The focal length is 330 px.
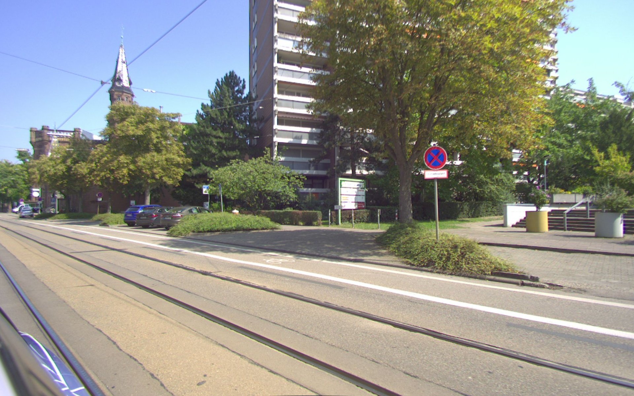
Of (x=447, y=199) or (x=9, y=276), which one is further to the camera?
(x=447, y=199)

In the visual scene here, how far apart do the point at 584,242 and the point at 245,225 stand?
596 inches

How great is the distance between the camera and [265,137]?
32485mm

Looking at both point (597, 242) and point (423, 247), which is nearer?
point (423, 247)

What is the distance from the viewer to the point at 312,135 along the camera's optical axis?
101ft

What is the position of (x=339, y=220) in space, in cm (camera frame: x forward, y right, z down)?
(2074, 174, 146)

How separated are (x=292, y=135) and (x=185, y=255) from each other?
20385 millimetres

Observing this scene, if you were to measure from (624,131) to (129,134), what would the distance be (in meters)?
39.1

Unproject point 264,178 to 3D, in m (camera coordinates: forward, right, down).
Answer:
(25.21, -3.63, -1.40)

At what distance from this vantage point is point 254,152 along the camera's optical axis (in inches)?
1305

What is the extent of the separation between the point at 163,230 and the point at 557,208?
80.6ft

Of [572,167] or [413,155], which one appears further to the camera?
[572,167]

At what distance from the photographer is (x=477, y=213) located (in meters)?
24.9

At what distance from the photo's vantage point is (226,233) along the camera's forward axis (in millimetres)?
17724

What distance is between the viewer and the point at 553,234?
602 inches

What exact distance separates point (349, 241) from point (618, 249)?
888 cm

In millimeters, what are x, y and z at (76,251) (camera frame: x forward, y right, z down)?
(13044, -9337, 2092)

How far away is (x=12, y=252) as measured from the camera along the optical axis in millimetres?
12650

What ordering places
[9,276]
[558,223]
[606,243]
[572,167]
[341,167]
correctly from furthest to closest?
[572,167]
[341,167]
[558,223]
[606,243]
[9,276]

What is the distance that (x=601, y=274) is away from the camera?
7.39m

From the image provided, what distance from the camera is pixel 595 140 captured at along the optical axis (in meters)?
26.8

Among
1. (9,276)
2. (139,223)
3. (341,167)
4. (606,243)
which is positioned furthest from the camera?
(341,167)

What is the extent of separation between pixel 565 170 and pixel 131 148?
3904cm
